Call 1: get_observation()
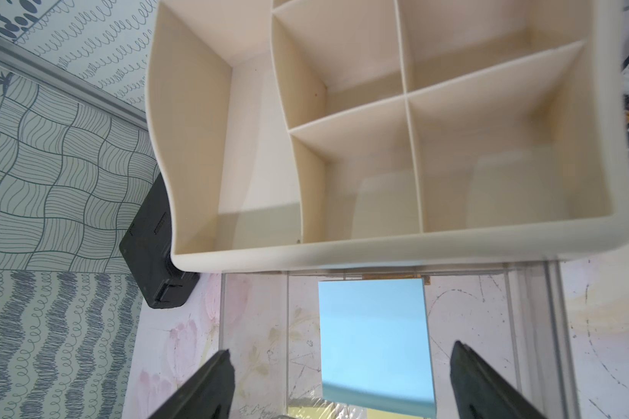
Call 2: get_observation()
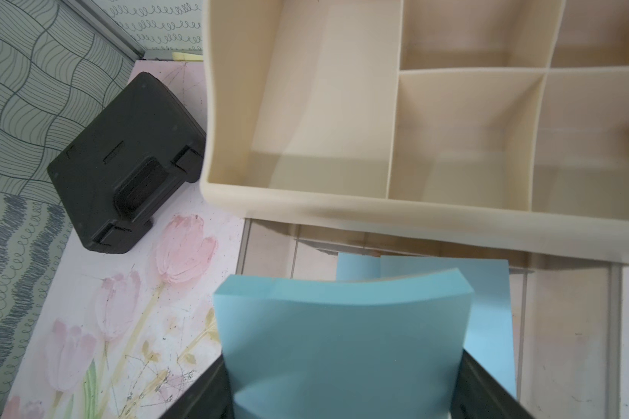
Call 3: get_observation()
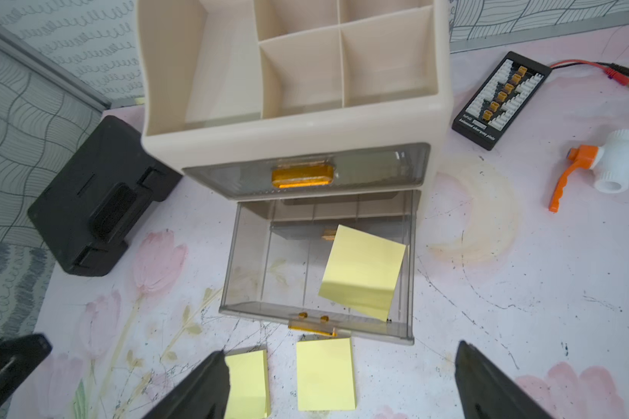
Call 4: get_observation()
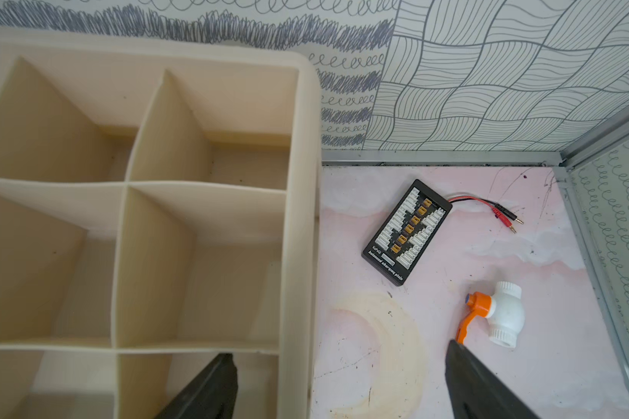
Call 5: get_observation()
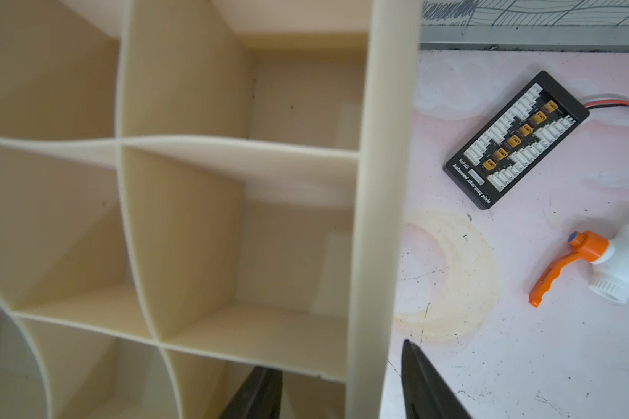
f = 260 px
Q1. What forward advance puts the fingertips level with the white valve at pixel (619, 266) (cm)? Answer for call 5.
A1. about 14.6 cm

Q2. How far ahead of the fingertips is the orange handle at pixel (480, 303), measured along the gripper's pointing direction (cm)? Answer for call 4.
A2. about 19.4 cm

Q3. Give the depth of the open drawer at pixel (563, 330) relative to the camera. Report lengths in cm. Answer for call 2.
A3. about 29.3 cm

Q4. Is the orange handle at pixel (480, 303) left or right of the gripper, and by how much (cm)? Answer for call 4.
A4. right: 18.3 cm

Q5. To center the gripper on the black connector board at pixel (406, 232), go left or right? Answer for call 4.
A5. right

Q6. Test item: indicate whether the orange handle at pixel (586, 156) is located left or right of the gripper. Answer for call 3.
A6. right

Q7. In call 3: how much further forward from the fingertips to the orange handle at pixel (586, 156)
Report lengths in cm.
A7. about 26.7 cm

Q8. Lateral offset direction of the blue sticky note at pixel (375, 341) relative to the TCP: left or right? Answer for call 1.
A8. right

